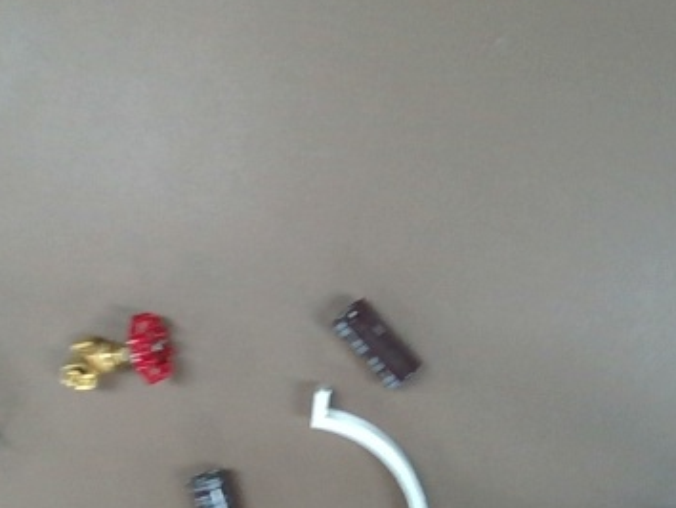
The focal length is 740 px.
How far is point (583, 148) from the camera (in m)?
0.493
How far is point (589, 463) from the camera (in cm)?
51.3
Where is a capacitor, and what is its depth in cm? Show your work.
Location: (373, 342)
Edges: (345, 310), (408, 379)
Span in pixels = sqrt((408 - 345)^2 + (379 - 310)^2) = 93 px
True span: about 6.3 cm
Depth = focal length * true span / span in pixels = 740 * 6.3 / 93 = 50.1 cm
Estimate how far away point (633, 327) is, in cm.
50.0
